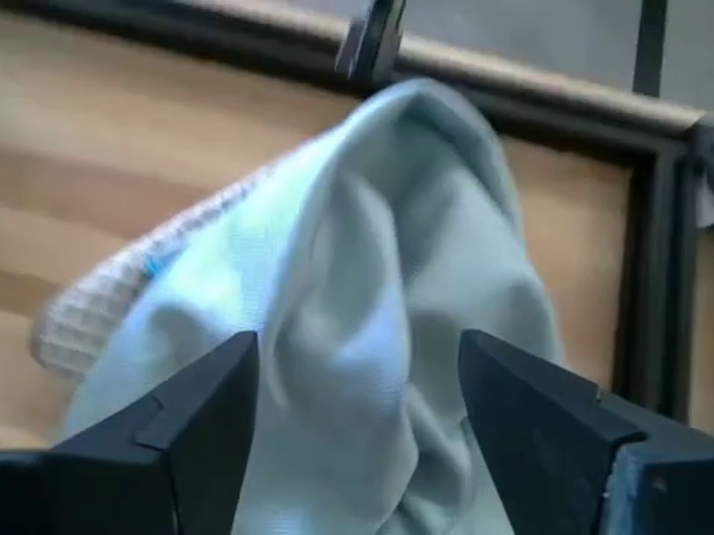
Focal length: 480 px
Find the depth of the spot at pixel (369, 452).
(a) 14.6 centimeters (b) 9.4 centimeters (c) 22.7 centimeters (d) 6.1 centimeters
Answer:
(a) 14.6 centimeters
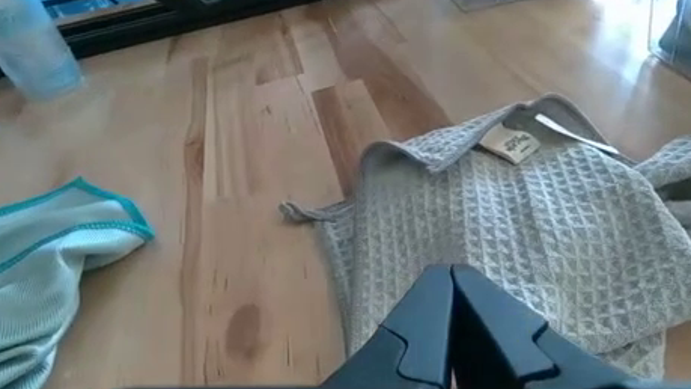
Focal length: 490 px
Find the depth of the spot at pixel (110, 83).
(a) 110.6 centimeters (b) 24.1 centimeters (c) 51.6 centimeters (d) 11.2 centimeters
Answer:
(c) 51.6 centimeters
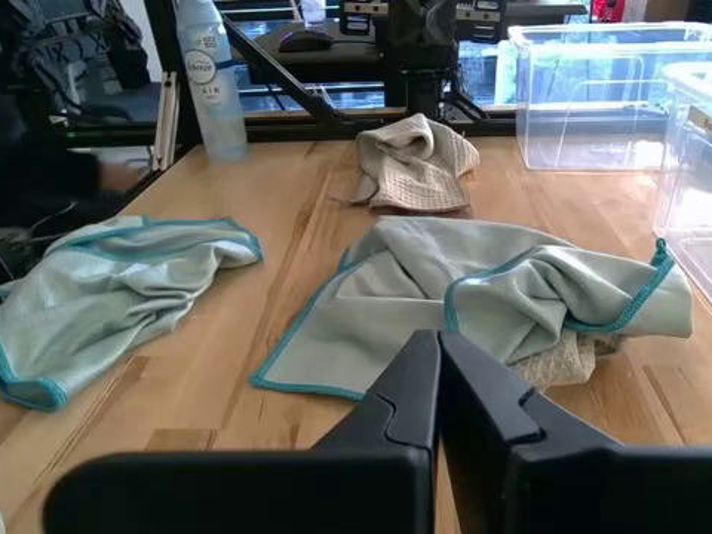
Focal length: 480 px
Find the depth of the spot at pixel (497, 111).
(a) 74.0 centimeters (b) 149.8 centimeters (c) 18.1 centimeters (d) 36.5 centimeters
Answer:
(a) 74.0 centimeters
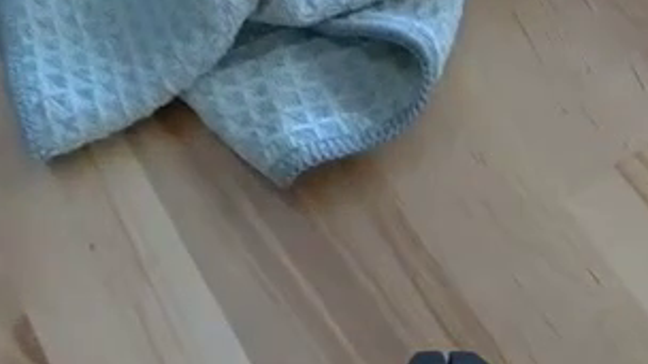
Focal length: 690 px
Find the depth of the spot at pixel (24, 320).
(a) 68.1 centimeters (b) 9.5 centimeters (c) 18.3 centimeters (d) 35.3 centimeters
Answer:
(c) 18.3 centimeters
